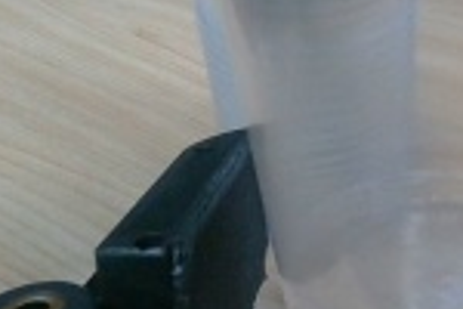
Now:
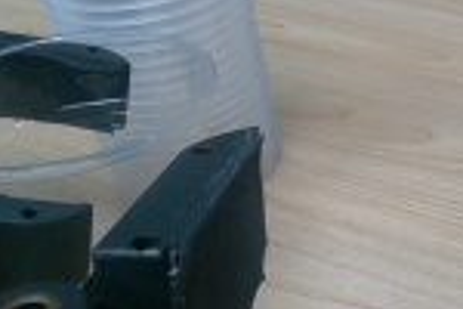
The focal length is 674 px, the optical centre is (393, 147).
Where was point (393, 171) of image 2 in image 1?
out of view
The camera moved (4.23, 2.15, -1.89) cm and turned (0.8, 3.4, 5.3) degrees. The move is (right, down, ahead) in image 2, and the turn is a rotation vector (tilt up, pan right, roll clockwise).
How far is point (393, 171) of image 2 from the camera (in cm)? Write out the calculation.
Match in image 1: out of view, so can't triangulate
Depth by eye ~ 28.2 cm
